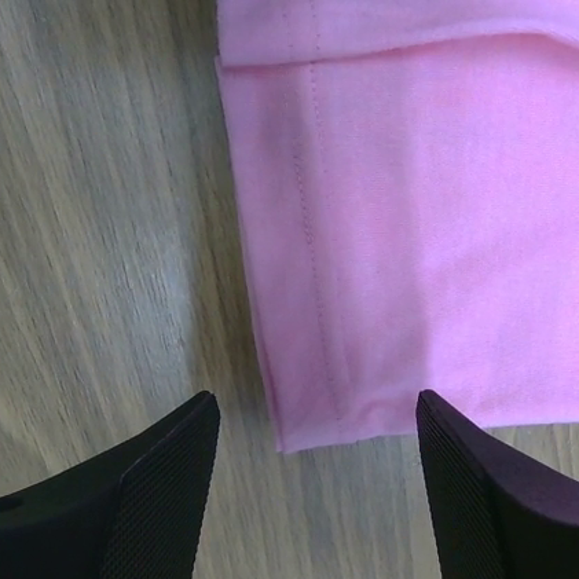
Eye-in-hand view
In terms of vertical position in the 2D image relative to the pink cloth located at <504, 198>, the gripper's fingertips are further down.
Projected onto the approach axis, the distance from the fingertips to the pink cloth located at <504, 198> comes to 4 cm.
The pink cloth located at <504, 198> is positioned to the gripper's right.
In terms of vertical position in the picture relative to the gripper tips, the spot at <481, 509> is further down.
